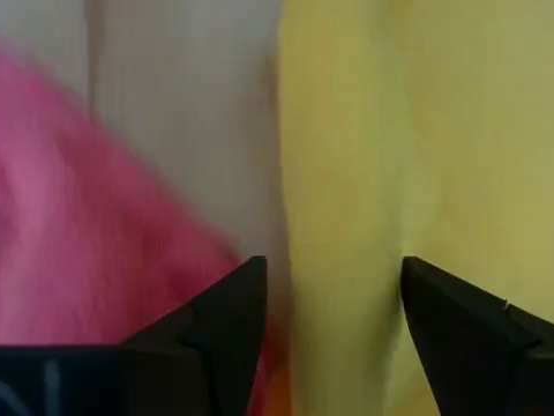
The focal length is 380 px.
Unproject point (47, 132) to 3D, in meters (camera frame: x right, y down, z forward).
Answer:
(-0.077, -0.026, 0.132)

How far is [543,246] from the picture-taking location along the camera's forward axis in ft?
0.484

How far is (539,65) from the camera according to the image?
17.0 centimetres

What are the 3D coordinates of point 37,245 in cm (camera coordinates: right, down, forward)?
(-6.8, 1.1, 11.1)

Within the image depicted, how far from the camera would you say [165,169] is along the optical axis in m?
0.159

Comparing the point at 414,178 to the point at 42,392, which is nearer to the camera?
the point at 42,392

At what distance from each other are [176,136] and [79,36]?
2.54 inches

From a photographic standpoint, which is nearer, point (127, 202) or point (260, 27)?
point (127, 202)

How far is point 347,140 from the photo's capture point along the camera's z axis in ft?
0.427

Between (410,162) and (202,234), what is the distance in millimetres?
88

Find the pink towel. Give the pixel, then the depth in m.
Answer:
(49, 231), 0.112 m

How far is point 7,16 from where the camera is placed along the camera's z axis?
0.171 m

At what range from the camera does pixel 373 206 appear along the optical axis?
127 mm

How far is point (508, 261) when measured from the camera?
145 mm

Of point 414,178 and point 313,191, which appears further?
point 414,178

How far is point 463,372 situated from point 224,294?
0.163 ft

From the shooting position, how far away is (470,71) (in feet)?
0.547

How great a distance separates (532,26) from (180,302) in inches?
8.05
